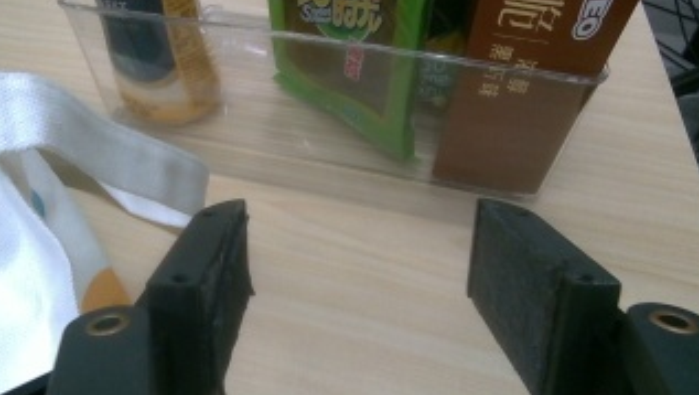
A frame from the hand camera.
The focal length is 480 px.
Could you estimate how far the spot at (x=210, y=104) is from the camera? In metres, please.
0.267 m
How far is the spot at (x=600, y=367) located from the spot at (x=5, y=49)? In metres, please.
0.413 m
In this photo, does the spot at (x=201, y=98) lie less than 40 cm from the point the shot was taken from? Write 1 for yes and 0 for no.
1
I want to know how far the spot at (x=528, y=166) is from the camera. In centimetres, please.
24.0 cm
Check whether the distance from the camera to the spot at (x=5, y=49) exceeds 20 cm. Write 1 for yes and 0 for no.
1
